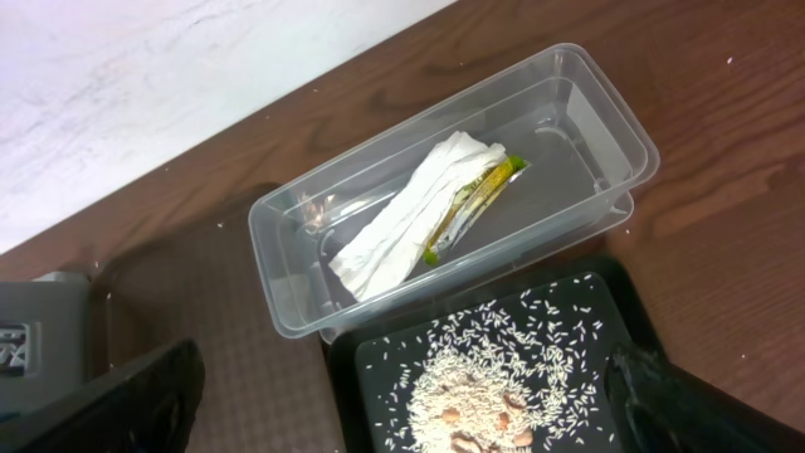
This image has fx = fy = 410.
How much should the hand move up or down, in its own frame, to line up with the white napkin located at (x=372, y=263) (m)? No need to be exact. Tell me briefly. Move 0.13 m down.
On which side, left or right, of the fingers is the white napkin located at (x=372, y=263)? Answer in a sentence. Compared with the jaws, the white napkin located at (x=372, y=263) is off to the left.
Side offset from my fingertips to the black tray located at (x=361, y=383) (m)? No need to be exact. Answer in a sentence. To be in line with the black tray located at (x=361, y=383), the fingertips should slide 0.04 m to the left.
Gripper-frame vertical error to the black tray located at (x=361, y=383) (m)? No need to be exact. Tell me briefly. It's 0.24 m down in the gripper's frame.
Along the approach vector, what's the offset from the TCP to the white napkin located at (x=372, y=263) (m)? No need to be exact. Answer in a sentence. Ignoring sideways offset, the white napkin located at (x=372, y=263) is ahead of the fingertips along the approach axis by 0.28 m.
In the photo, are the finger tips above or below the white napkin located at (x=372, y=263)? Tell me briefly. In the photo, the finger tips are below the white napkin located at (x=372, y=263).
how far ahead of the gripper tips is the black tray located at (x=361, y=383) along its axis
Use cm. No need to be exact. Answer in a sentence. Measured along the approach axis, the fingertips are short of the black tray located at (x=361, y=383) by 23 cm.
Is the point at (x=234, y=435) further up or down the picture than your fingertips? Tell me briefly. In the picture, the point at (x=234, y=435) appears further down.
